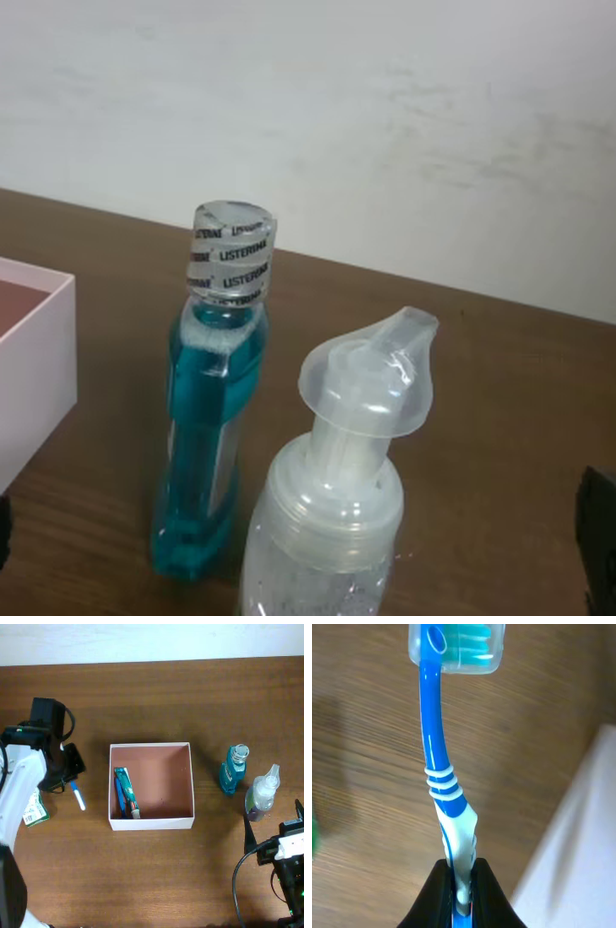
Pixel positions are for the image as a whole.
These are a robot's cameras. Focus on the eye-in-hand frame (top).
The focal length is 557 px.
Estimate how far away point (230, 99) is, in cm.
56.1
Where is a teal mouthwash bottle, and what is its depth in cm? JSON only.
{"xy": [212, 403], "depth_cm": 20.9}
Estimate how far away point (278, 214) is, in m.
0.609
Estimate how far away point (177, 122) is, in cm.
58.2
